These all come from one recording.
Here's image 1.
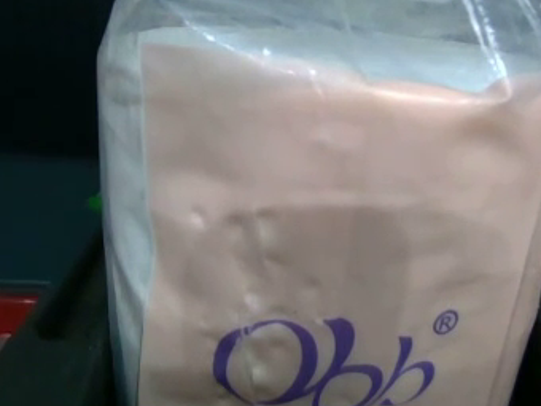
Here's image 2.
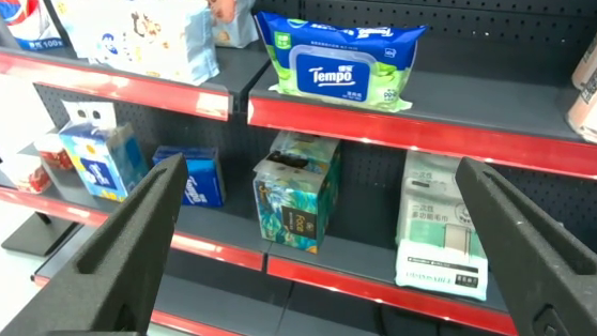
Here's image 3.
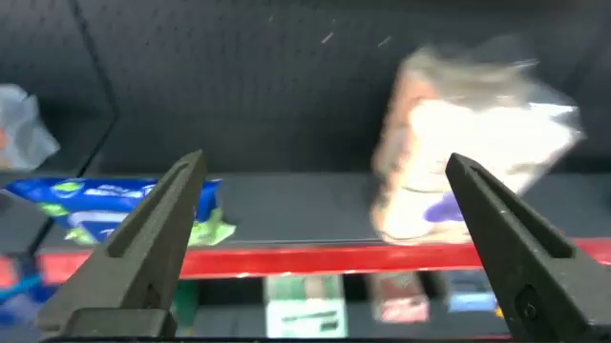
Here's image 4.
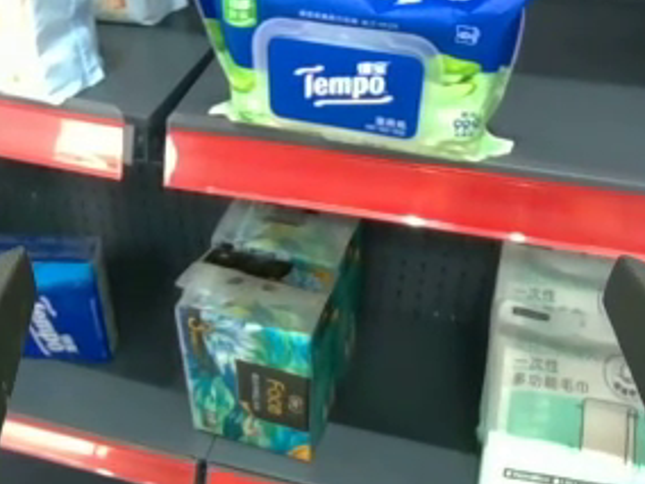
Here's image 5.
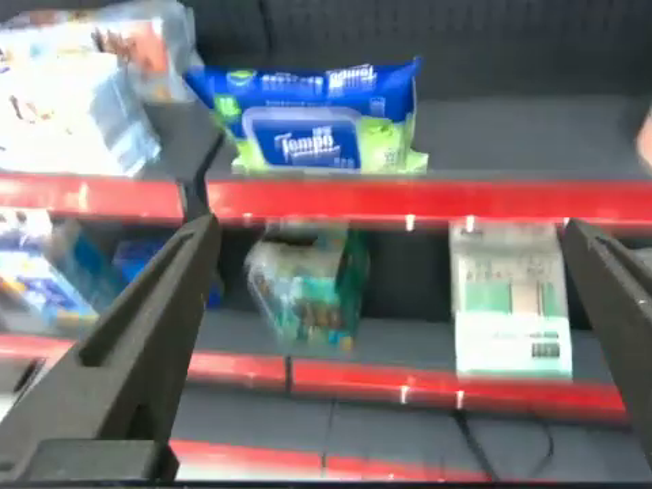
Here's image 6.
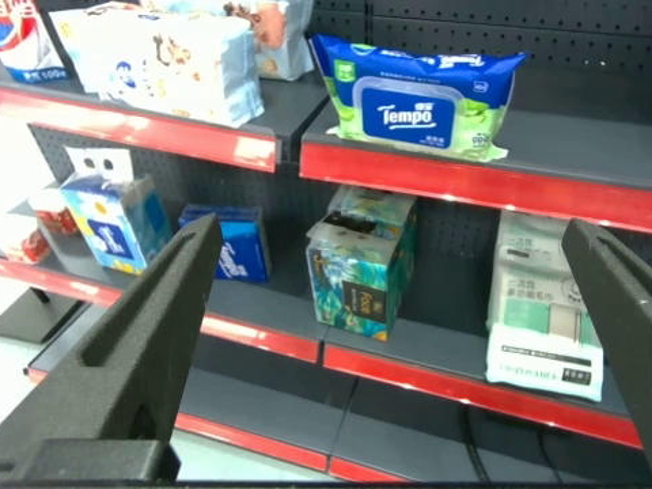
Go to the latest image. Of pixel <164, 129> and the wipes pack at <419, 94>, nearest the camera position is the wipes pack at <419, 94>.
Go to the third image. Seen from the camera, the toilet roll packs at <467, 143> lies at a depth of 301mm.
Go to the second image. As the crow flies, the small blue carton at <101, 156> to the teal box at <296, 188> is 453mm.
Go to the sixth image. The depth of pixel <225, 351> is 1157mm.
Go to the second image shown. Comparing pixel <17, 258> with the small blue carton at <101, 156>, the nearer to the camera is the small blue carton at <101, 156>.
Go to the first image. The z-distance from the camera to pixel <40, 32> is 430mm.
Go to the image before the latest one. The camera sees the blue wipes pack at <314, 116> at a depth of 382mm.
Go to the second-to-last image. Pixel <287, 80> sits 377mm from the camera.
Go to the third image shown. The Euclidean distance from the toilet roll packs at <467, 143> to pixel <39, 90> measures 673mm.
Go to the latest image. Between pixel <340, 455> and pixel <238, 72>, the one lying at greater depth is pixel <340, 455>.
